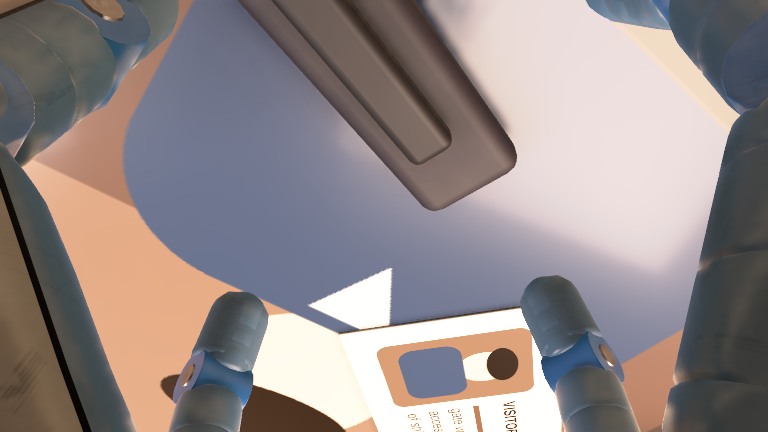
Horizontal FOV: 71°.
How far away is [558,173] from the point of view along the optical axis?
0.287m

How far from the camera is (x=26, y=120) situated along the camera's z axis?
0.061 meters

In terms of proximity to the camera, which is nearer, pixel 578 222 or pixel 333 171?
pixel 333 171

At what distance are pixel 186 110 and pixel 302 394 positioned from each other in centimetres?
24.7

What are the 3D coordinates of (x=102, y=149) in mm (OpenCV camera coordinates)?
(-141, -33, 272)

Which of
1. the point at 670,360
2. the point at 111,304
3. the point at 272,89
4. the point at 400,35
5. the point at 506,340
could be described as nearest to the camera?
the point at 400,35

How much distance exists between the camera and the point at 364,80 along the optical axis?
0.695 feet

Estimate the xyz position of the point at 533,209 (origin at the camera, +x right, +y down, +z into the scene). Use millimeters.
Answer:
(83, -4, 302)

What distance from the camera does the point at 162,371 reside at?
1.293 ft

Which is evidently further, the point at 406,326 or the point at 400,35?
the point at 406,326

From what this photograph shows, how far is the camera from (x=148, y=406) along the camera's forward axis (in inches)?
16.67

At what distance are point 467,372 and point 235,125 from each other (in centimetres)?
24.6

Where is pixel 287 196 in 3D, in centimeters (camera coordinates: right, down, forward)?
(-5.2, -1.1, 29.3)

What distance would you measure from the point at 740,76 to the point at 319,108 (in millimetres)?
214

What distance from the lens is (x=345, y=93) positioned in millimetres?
230

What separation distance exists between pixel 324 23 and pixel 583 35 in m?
0.118

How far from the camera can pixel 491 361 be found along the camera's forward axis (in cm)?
38.9

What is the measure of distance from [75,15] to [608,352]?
146 mm

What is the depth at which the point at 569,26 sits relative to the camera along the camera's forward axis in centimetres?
23.6

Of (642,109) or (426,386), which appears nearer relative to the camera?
(642,109)

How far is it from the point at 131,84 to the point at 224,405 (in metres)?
0.171

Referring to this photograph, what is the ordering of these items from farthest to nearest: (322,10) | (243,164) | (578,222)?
(578,222) > (243,164) > (322,10)

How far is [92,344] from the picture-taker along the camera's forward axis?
0.052m
